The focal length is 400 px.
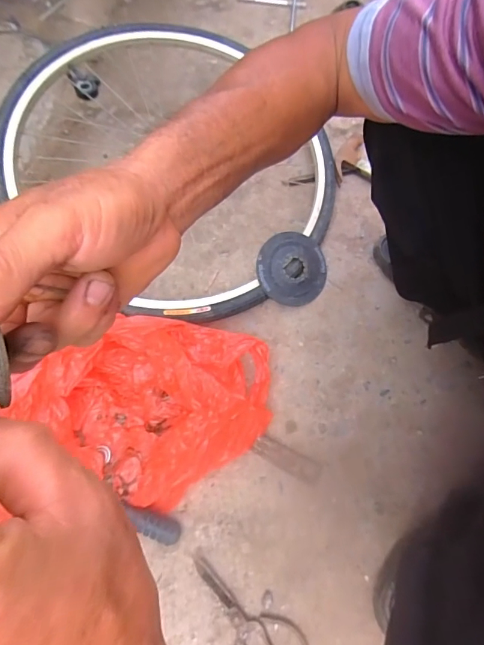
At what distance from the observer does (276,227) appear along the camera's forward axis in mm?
754

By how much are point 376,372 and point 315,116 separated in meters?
0.463

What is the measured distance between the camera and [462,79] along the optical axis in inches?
8.79

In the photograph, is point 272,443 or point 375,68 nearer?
point 375,68

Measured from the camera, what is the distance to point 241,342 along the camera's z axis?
63.1 cm

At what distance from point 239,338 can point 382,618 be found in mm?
416

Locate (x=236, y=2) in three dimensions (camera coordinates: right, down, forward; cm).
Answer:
(-1.4, -87.3, 97.3)

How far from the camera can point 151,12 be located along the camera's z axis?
39.72 inches

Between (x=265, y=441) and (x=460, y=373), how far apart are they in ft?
1.120

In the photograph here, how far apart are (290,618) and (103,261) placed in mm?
592

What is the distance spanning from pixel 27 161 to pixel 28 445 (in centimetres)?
88.4

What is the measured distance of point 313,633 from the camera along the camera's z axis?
22.93 inches

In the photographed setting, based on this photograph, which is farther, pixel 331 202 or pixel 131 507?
pixel 331 202

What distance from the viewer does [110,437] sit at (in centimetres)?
67.0

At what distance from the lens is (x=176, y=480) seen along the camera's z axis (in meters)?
0.596

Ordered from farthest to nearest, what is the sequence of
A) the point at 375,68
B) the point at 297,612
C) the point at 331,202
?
the point at 331,202
the point at 297,612
the point at 375,68

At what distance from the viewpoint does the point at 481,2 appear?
19.7 centimetres

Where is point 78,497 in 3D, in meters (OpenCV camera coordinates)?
(-0.055, 0.059, 0.156)

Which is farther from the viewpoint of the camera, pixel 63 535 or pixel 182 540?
pixel 182 540

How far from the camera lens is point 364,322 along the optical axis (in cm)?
68.5

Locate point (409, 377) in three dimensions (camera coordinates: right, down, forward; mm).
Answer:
(285, 88, 652)

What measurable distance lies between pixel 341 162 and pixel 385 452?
542 millimetres

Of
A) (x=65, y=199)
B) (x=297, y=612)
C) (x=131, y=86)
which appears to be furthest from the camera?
(x=131, y=86)
